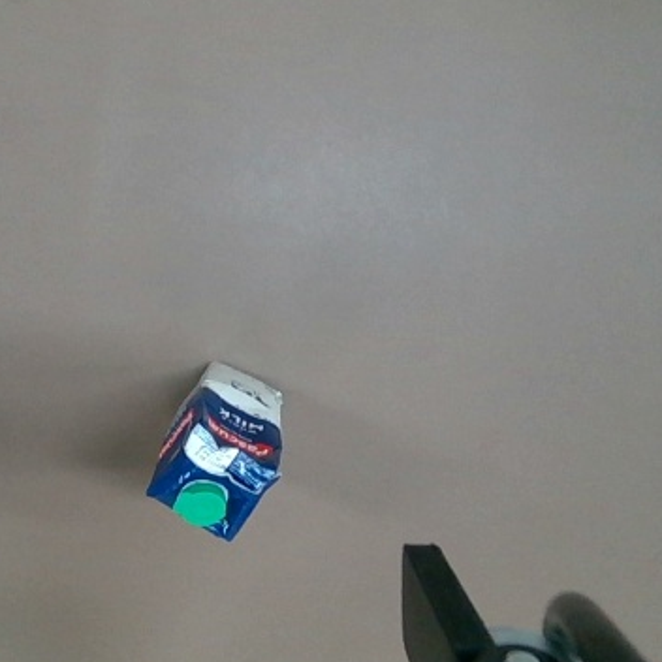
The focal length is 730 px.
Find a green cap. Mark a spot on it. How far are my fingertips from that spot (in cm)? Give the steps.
Where the fingertips would meet: at (187, 559), depth ≈ 16.4 cm
Green cap: at (200, 503), depth ≈ 48.0 cm
Ahead = object depth − fingertip depth = 48.0 − 16.4 = 31.6 cm
Right of the fingertips ≈ -1.3 cm
Down from the fingertips ≈ 7.8 cm
Total distance = √(ahead² + right² + down²) = √(31.6² + (-1.3)² + 7.8²) = 32.6 cm
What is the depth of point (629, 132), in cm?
67.2
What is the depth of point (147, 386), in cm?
67.6
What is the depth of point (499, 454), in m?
0.690
